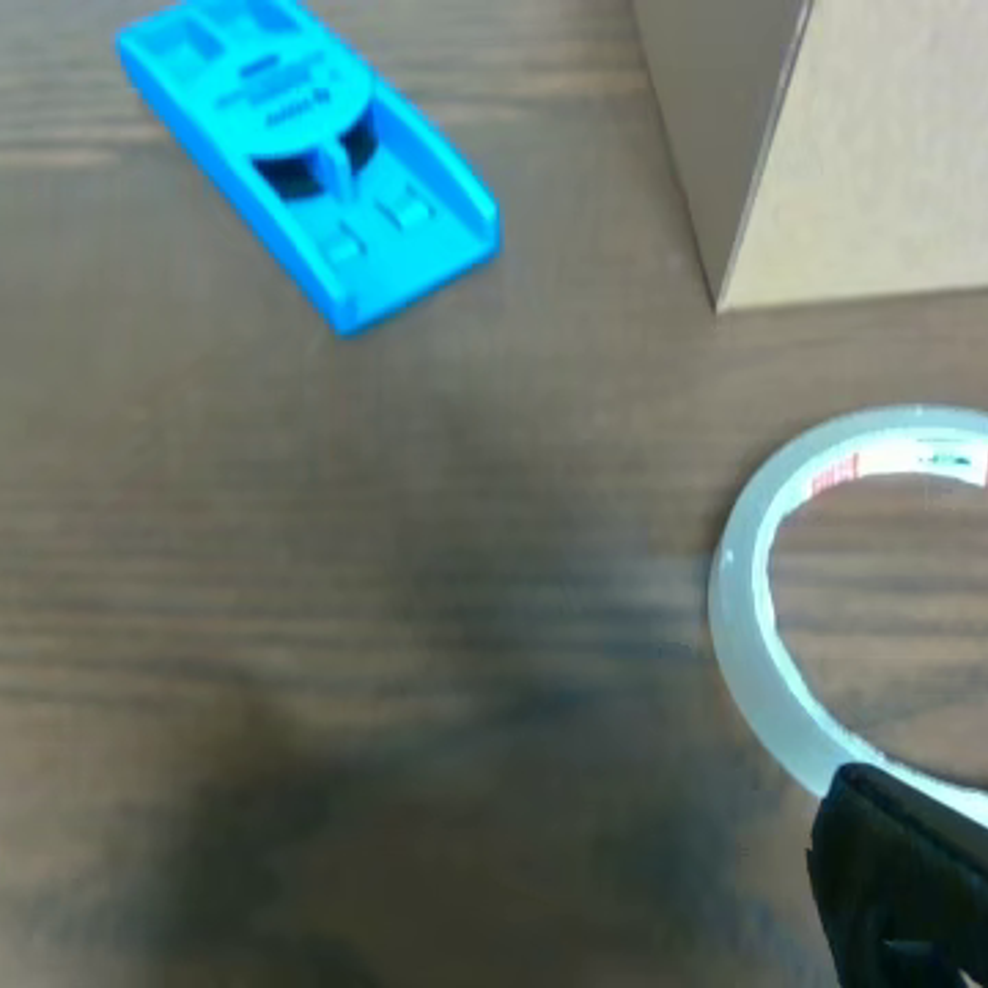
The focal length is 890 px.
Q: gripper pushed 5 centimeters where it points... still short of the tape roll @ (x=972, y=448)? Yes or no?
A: yes
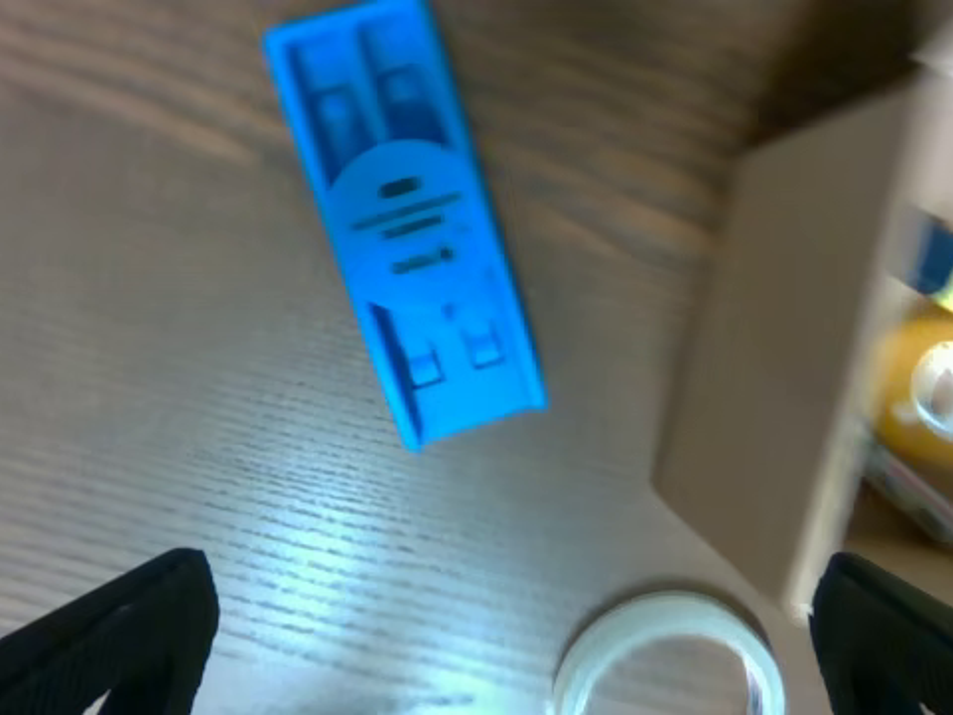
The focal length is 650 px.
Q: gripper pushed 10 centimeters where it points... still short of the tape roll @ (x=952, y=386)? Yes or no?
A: yes
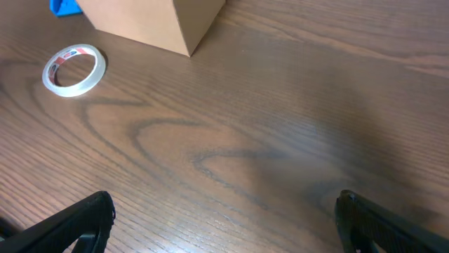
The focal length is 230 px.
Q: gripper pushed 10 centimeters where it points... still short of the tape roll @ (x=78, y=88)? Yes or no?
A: yes
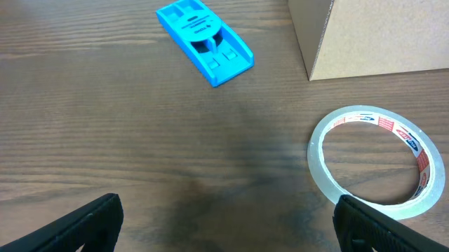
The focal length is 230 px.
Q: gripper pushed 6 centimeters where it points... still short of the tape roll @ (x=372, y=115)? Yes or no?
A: yes
